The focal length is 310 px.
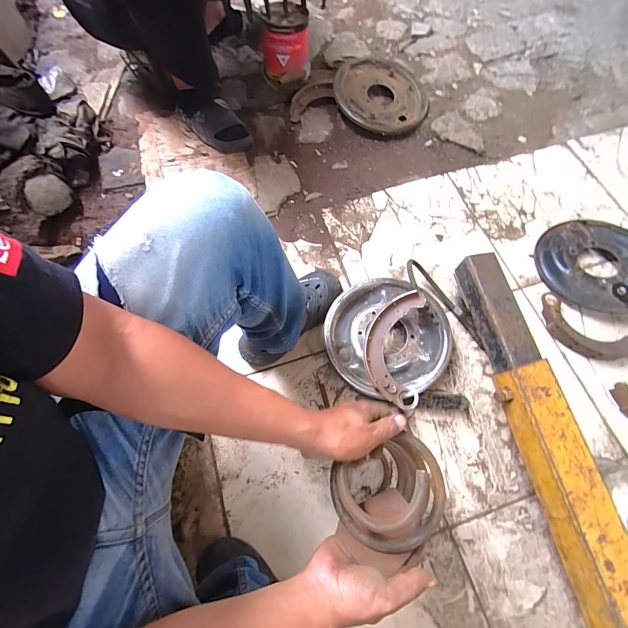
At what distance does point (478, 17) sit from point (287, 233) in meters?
1.137

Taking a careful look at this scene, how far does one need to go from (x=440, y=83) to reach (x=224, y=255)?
1146 mm

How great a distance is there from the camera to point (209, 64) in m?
0.715

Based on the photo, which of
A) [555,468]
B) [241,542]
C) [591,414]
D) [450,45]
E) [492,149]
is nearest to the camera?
[555,468]

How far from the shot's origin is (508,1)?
3.778 ft

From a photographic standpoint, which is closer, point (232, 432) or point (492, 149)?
point (232, 432)

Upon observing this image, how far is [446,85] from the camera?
1036 millimetres

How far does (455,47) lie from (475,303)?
3.429ft

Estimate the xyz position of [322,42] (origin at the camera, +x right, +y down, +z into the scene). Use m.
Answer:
(0.030, -0.997, 1.140)

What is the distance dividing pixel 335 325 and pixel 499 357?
0.325m

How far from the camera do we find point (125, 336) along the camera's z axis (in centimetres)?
26.1

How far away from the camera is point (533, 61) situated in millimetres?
1070

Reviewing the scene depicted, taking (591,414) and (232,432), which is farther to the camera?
(591,414)

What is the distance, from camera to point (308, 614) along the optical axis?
0.955 feet

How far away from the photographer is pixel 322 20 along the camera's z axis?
1186mm

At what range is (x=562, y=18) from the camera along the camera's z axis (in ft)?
3.598

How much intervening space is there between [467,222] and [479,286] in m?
0.330

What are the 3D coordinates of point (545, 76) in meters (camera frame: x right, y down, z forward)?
(0.775, -0.796, 1.039)

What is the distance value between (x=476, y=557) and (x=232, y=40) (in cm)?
158.2

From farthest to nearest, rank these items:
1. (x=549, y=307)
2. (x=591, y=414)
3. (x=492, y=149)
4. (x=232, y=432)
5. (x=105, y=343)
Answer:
(x=492, y=149) → (x=549, y=307) → (x=591, y=414) → (x=232, y=432) → (x=105, y=343)

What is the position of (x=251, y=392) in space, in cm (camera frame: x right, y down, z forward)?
(-6.3, 7.9, 31.0)

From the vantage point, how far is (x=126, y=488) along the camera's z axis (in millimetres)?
315

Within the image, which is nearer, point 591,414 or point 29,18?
point 591,414
